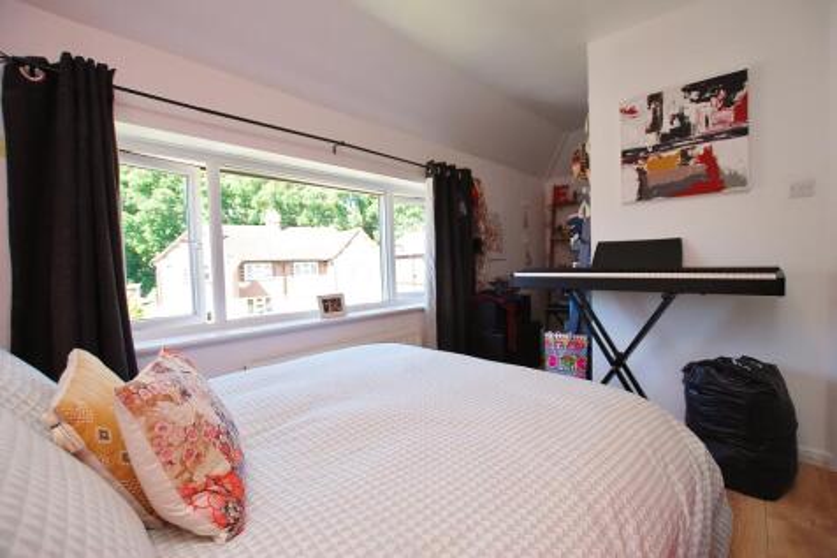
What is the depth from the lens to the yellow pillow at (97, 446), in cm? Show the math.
Edge pixels: (44, 415), (160, 522)
Real size across the view ~ 36.6 cm
Size in pixels = sqrt((160 - 44)**2 + (522 - 415)**2) = 158 px
Focal length ~ 350 px
Depth = focal length * real size / size in pixels = 350 * 36.6 / 158 = 81.1 cm
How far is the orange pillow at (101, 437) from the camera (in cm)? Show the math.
Edge pixels: (44, 415), (161, 521)
Real size across the view ~ 36.8 cm
Size in pixels = sqrt((161 - 44)**2 + (521 - 415)**2) = 158 px
Depth = focal length * real size / size in pixels = 350 * 36.8 / 158 = 81.5 cm
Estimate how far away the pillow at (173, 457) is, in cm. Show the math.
Edge pixels: (147, 364), (230, 540)
Real size across the view ~ 44.5 cm
Size in pixels = sqrt((230 - 147)**2 + (540 - 364)**2) = 195 px
Depth = focal length * real size / size in pixels = 350 * 44.5 / 195 = 79.9 cm
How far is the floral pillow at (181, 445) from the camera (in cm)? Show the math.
Edge pixels: (144, 368), (229, 539)
Real size across the view ~ 44.0 cm
Size in pixels = sqrt((229 - 144)**2 + (539 - 368)**2) = 191 px
Depth = focal length * real size / size in pixels = 350 * 44.0 / 191 = 80.6 cm
